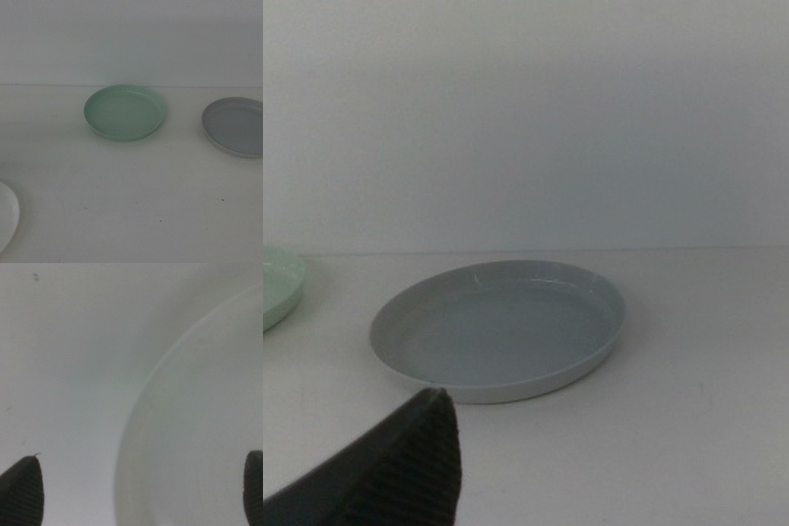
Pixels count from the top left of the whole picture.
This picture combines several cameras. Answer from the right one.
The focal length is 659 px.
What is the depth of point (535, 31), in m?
0.564
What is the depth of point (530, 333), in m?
0.506
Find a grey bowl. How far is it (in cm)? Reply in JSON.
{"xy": [500, 329], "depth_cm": 51.2}
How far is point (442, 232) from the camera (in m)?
0.644
